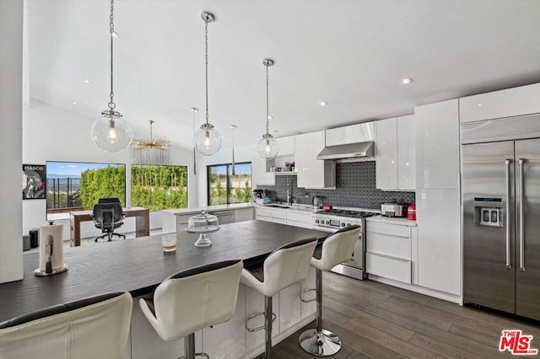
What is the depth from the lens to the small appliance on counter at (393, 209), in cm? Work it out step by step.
Edges: (380, 208), (406, 209)
Actual span parallel to the image plane ≈ 39.0 cm
Span in pixels = √((406 - 380)² + (209 - 208)²) = 26 px
Focal length ≈ 250 px
Distance = focal length × actual span / span in pixels = 250 × 39.0 / 26 = 375.0 cm
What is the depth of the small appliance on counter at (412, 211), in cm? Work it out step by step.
Edges: (411, 203), (411, 220)
Actual span parallel to the image plane ≈ 23.3 cm
Span in pixels = 220 - 203 = 17 px
Distance = focal length × actual span / span in pixels = 250 × 23.3 / 17 = 342.6 cm
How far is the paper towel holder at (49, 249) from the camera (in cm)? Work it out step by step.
Edges: (49, 222), (49, 275)
Actual span parallel to the image plane ≈ 32.0 cm
Span in pixels = 275 - 222 = 53 px
Distance = focal length × actual span / span in pixels = 250 × 32.0 / 53 = 150.9 cm
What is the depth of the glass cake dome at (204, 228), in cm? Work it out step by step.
Edges: (203, 209), (203, 247)
Actual span parallel to the image plane ≈ 33.4 cm
Span in pixels = 247 - 209 = 38 px
Distance = focal length × actual span / span in pixels = 250 × 33.4 / 38 = 219.7 cm
